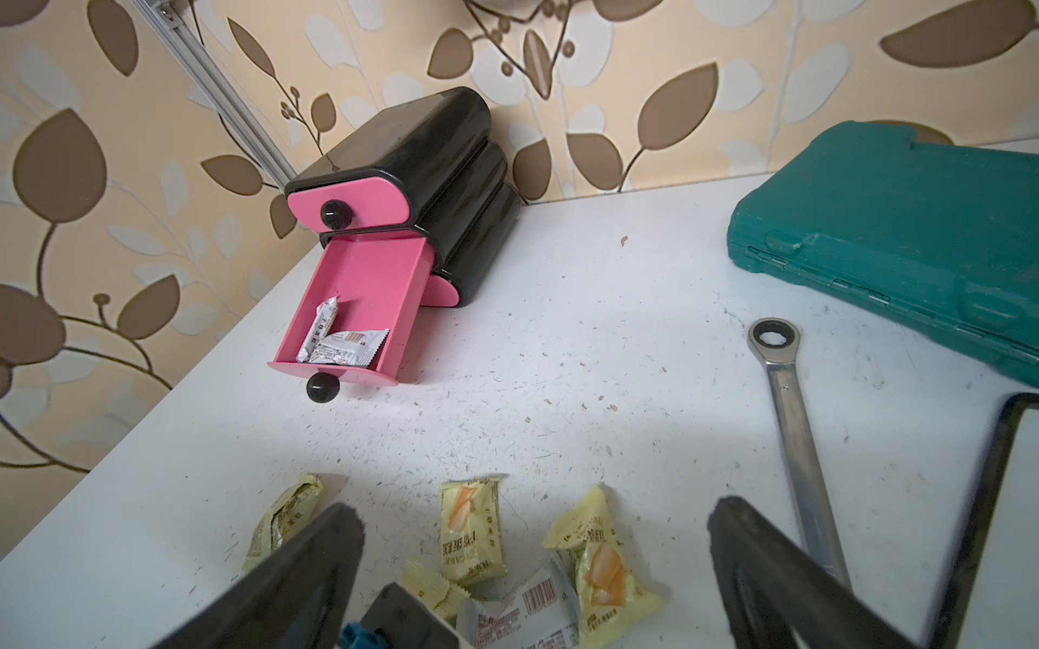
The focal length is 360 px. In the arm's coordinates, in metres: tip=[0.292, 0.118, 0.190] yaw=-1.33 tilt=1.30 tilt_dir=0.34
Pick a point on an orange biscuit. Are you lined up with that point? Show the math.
Orange biscuit: at (472, 534)
Going straight down, the gripper lands at: (627, 644)
Gap right in the image ≈ -0.098 m
Gap up in the image ≈ 0.059 m
Image right, in the arm's axes = (cos(yaw), sin(yaw)) = (cos(-1.33), sin(-1.33)) = (0.238, -0.971)
Image up, in the arm's axes = (-sin(yaw), cos(yaw)) = (0.971, 0.238)
Move = gap right · image right + gap up · image up = -0.098 · (0.238, -0.971) + 0.059 · (0.971, 0.238) = (0.034, 0.109) m
Target = tip + move = (0.292, 0.118) + (0.034, 0.109) = (0.326, 0.227) m
Length of the move = √(0.034² + 0.109²) = 0.114 m
Lined up (within 0.02 m)? 0.114 ≥ 0.02, so no
